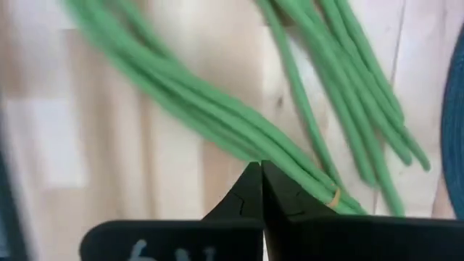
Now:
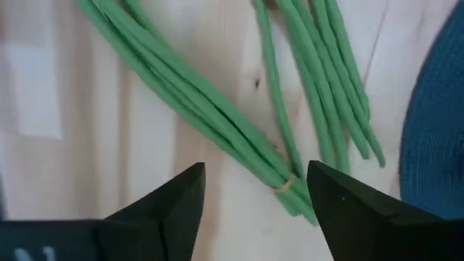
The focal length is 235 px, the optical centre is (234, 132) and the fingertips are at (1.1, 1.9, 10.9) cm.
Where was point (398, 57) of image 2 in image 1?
[423, 54]
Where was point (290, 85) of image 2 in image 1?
[315, 97]
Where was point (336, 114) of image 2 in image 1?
[366, 120]
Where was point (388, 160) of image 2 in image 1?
[432, 162]
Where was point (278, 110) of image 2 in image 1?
[309, 126]
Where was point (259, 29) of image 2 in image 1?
[277, 47]
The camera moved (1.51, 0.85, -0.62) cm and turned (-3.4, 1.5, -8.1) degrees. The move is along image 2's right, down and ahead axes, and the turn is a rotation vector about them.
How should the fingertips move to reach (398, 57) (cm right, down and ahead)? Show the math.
In image 1: (423, 54)
Lens distortion: small
With the camera's turn undone = (423, 54) rotated by (3.4, -1.5, 8.1) degrees = (426, 67)
Parallax in x = 426 - 398 = 28 px
Pixels from centre = 426 - 234 = 192 px
Depth = (focal length · move right - pixels from centre · move ahead) / parallax = (235 · 1.51 - 192 · (-0.62)) / 28 = (354.85 - (-119.04)) / 28 = 473.89 / 28 = 16.9 cm
Right of the camera = (x - centre x) · depth / focal length = (398 - 234) · 16.9 / 235 = 11.8 cm
Down from the camera = (y - centre y) · depth / focal length = (57 - 132) · 16.9 / 235 = -5.4 cm
Offset = (right, down, depth) - fingertips = (11.8, -5.4, 16.9) - (1.1, 1.9, 10.9) = (10.7, -7.3, 6.0) cm
Would closing now pinch that exact spot? no
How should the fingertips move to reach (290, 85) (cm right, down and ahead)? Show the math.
In image 1: (315, 97)
Lens distortion: small
With the camera's turn undone = (315, 97) rotated by (3.4, -1.5, 8.1) degrees = (314, 94)
Parallax in x = 314 - 290 = 24 px
Pixels from centre = 314 - 234 = 80 px
Depth = (focal length · move right - pixels from centre · move ahead) / parallax = (235 · 1.51 - 80 · (-0.62)) / 24 = (354.85 - (-49.6)) / 24 = 404.45 / 24 = 16.9 cm
Right of the camera = (x - centre x) · depth / focal length = (290 - 234) · 16.9 / 235 = 4.0 cm
Down from the camera = (y - centre y) · depth / focal length = (85 - 132) · 16.9 / 235 = -3.4 cm
Offset = (right, down, depth) - fingertips = (4.0, -3.4, 16.9) - (1.1, 1.9, 10.9) = (2.9, -5.3, 6.0) cm
Would closing now pinch that exact spot? no
